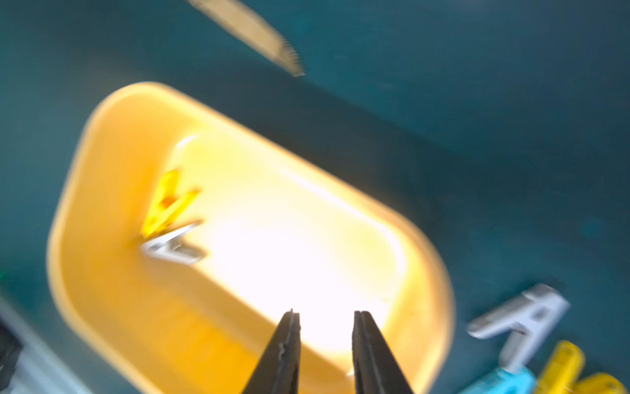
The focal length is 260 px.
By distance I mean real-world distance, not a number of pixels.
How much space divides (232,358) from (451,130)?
220 mm

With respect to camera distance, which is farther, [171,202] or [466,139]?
[171,202]

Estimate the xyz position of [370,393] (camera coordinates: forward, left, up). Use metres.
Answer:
(0.069, -0.014, -0.048)

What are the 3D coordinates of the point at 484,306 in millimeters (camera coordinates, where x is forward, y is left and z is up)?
(174, -113, -68)

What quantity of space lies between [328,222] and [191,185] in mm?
127

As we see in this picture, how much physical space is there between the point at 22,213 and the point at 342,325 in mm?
365

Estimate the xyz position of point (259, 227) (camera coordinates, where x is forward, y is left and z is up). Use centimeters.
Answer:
(21.1, 4.6, -2.3)

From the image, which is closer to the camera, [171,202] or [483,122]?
[483,122]

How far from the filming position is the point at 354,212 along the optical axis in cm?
19.2

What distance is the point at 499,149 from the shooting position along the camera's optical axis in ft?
0.560

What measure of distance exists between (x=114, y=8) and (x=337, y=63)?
0.238 m

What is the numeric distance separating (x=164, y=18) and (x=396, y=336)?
1.047 feet

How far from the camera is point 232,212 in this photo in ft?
0.710

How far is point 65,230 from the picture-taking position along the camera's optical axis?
0.170 m

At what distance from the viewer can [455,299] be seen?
0.586 ft

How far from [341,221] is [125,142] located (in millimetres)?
169

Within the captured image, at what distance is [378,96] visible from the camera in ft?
0.619

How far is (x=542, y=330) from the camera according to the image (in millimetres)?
167

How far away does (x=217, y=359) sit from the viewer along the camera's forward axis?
0.187 m

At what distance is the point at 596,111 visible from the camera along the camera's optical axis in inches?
6.21
